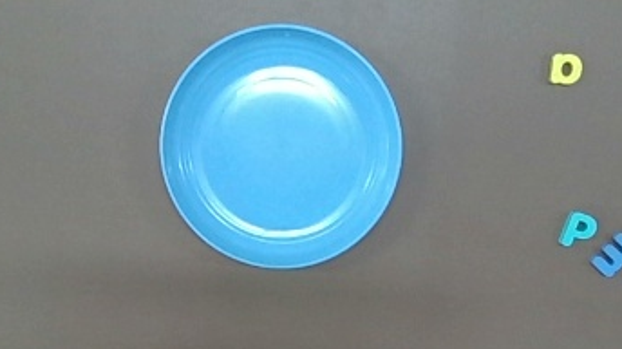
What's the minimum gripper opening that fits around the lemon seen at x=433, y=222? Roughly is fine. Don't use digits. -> not in view
